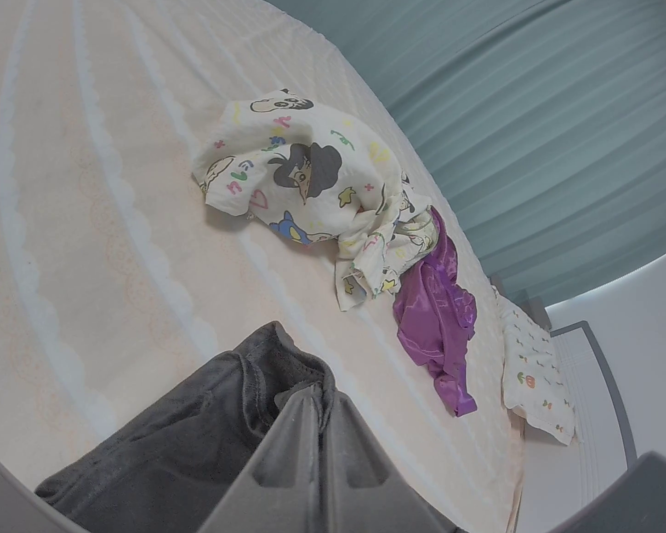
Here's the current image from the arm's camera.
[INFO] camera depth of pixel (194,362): 12.6 cm
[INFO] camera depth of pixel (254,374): 13.3 cm
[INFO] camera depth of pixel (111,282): 10.7 cm
